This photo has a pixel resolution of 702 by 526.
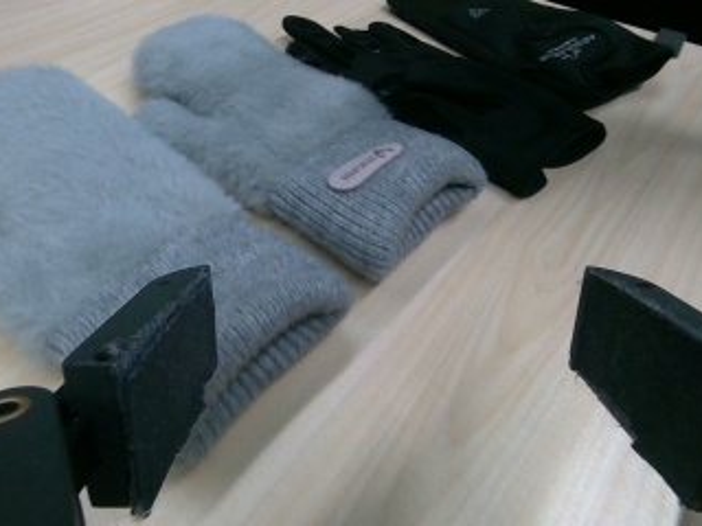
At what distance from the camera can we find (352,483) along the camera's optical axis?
0.485ft

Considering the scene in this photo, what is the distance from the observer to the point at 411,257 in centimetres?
21.1

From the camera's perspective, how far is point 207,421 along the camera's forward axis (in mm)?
146

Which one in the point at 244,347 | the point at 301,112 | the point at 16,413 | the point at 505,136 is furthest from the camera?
the point at 505,136

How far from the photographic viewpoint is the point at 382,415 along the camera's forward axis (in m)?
0.163

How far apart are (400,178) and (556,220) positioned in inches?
3.55

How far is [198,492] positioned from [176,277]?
8.7cm

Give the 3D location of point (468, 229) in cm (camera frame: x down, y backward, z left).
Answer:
(-1.6, -22.4, -5.5)

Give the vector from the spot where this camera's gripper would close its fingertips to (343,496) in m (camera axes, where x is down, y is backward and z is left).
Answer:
(0.064, -0.032, 0.013)

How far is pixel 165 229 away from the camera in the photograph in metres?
0.177

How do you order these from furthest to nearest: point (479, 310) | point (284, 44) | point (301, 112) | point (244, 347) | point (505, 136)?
point (284, 44) → point (505, 136) → point (301, 112) → point (479, 310) → point (244, 347)

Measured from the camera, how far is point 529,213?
23.2 centimetres

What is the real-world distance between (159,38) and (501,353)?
9.98 inches

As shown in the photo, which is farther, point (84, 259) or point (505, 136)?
point (505, 136)

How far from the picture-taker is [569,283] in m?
0.204

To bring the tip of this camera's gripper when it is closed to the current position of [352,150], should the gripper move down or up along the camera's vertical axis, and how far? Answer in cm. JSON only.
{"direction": "up", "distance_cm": 5.7}

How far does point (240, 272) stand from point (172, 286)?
76 millimetres

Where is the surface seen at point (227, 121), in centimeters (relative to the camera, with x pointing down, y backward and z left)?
(-6.7, -22.6, 5.9)

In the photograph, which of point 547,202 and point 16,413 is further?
point 547,202

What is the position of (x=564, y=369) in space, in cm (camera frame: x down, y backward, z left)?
(4.0, -17.7, -8.0)

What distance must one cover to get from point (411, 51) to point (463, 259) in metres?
0.178

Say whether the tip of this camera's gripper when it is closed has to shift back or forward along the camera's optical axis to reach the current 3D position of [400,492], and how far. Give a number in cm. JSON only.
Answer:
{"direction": "forward", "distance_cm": 3.3}

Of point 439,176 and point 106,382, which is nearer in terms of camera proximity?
point 106,382

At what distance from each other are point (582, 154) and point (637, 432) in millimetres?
219

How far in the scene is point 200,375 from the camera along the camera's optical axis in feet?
0.289

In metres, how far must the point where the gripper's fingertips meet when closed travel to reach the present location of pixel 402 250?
0.087

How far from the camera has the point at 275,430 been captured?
0.517 feet
